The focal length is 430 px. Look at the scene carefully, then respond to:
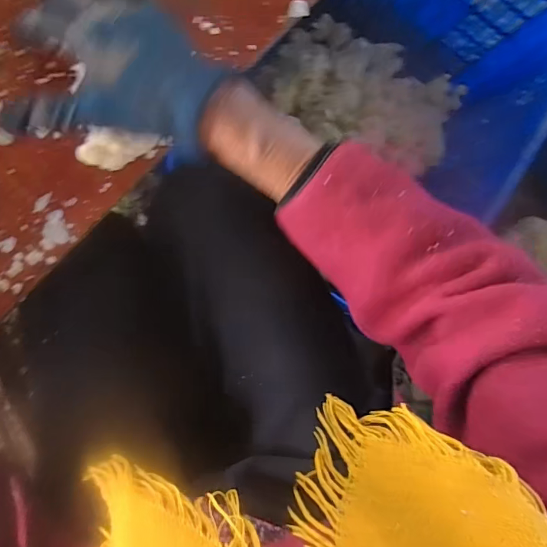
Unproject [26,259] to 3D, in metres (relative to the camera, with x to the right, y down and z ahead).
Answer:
(-0.193, -0.011, 0.309)

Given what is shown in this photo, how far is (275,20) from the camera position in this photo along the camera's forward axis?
377mm

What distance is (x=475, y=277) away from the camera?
0.953ft

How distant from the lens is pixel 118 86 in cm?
25.9

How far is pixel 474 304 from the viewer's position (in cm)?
28.0

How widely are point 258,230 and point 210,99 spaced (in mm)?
129

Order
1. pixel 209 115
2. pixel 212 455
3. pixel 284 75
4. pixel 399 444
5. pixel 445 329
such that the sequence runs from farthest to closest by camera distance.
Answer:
1. pixel 284 75
2. pixel 212 455
3. pixel 445 329
4. pixel 209 115
5. pixel 399 444

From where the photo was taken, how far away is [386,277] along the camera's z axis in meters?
0.30

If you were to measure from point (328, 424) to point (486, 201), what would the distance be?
398mm

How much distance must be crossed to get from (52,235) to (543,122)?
0.56 meters

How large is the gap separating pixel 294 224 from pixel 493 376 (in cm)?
15.0

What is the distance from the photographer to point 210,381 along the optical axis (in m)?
0.36

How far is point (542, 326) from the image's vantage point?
254 mm

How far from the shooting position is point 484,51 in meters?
0.71

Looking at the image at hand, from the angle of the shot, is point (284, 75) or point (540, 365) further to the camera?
point (284, 75)

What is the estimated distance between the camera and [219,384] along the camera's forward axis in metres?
0.36

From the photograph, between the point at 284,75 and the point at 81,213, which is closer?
the point at 81,213

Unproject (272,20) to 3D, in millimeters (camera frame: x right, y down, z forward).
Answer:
(-4, -220, 377)

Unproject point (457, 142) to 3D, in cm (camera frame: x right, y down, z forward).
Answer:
(26.9, -19.9, 70.5)

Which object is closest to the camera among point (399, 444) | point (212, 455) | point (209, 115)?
point (399, 444)

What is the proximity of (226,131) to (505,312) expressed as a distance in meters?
0.19

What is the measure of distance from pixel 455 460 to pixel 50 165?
32.4 cm

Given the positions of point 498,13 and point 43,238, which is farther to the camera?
point 498,13
